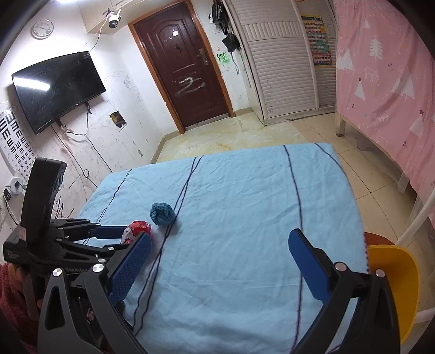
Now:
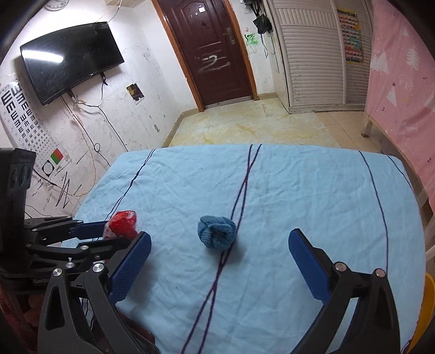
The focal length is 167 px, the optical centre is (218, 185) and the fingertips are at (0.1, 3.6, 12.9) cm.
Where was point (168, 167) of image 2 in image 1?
[140, 181]
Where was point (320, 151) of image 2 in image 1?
[246, 152]
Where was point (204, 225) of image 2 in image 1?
[152, 209]
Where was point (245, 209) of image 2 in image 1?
[184, 200]
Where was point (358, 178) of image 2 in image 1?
[276, 166]
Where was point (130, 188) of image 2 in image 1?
[113, 198]
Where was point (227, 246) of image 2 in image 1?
[167, 222]
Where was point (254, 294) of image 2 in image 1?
[184, 253]
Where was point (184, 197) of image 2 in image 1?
[148, 198]
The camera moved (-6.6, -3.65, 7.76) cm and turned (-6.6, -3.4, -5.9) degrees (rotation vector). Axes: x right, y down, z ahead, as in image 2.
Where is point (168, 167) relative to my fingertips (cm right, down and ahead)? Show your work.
In image 1: (140, 181)
Lens distortion: too large to triangulate
Estimated depth ≈ 26.4 cm
Right of the camera = (x - centre x) × depth / focal length = (168 - 218) × 26.4 / 167 = -7.9 cm
Down from the camera = (y - centre y) × depth / focal length = (167 - 185) × 26.4 / 167 = -2.8 cm
Offset = (right, down, depth) - fingertips = (-7.9, -2.8, 26.4) - (0.1, 3.6, 12.9) = (-8.0, -6.4, 13.5) cm
Would closing now pinch that exact spot? no
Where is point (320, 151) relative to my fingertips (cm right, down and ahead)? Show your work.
In image 1: (246, 152)
Lens distortion: too large to triangulate
Estimated depth ≈ 19.3 cm
Right of the camera ≈ 13.9 cm
Down from the camera ≈ -4.6 cm
Offset = (right, down, depth) - fingertips = (13.9, -4.6, 19.3) - (0.1, 3.6, 12.9) = (13.8, -8.2, 6.4) cm
Would closing now pinch that exact spot? no
